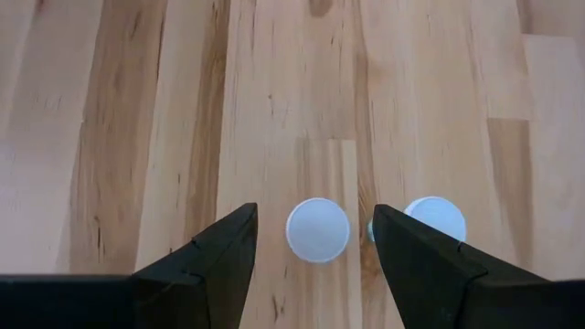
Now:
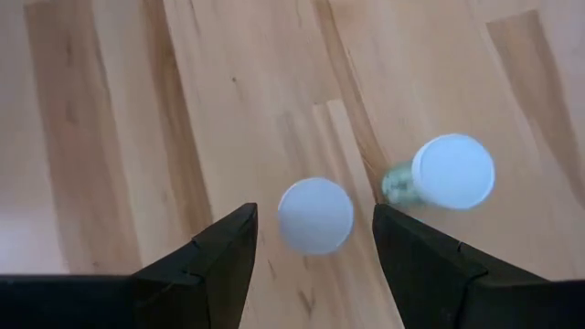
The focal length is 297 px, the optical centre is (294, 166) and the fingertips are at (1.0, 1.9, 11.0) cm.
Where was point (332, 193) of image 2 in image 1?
[335, 213]
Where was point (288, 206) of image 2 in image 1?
[299, 218]
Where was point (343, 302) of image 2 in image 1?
[307, 313]
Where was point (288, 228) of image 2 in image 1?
[293, 236]
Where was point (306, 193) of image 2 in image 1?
[316, 211]
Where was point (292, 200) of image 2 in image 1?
[303, 214]
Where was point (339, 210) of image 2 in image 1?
[339, 227]
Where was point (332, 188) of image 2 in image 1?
[335, 209]
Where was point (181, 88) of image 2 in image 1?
[223, 89]
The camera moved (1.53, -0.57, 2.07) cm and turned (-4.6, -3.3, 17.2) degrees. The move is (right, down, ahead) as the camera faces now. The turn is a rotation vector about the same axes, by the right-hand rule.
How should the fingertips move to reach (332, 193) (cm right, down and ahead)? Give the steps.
Match in image 1: (335, 213)
Lens distortion: small
With the camera's turn undone = (335, 213) rotated by (4.6, 3.3, -17.2) degrees = (361, 173)
Disparity in x = 361 - 332 = 29 px
Pixels from centre = 361 - 294 = 67 px
Depth = (focal length * move right - pixels from centre * move ahead) / disparity = (297 * 1.53 - 67 * 2.07) / 29 = (454.41 - 138.69) / 29 = 315.72 / 29 = 10.9 cm
Right of the camera = (x - centre x) * depth / focal length = (332 - 294) * 10.9 / 297 = 1.4 cm
Down from the camera = (y - centre y) * depth / focal length = (193 - 166) * 10.9 / 297 = 1.0 cm
Offset = (right, down, depth) - fingertips = (1.4, 1.0, 10.9) - (1.0, 1.9, 11.0) = (0.4, -0.9, -0.1) cm
If I closed now, would that point be between the fingertips? yes
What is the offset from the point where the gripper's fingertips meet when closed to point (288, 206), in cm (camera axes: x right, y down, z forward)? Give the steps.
Match in image 1: (299, 218)
Lens distortion: small
With the camera's turn undone = (299, 218) rotated by (4.6, 3.3, -17.2) degrees = (327, 188)
Disparity in x = 327 - 288 = 39 px
Pixels from centre = 327 - 294 = 33 px
Depth = (focal length * move right - pixels from centre * move ahead) / disparity = (297 * 1.53 - 33 * 2.07) / 39 = (454.41 - 68.31) / 39 = 386.1 / 39 = 9.9 cm
Right of the camera = (x - centre x) * depth / focal length = (288 - 294) * 9.9 / 297 = -0.2 cm
Down from the camera = (y - centre y) * depth / focal length = (206 - 166) * 9.9 / 297 = 1.3 cm
Offset = (right, down, depth) - fingertips = (-0.2, 1.3, 9.9) - (1.0, 1.9, 11.0) = (-1.2, -0.6, -1.1) cm
If I closed now, would that point be between the fingertips? yes
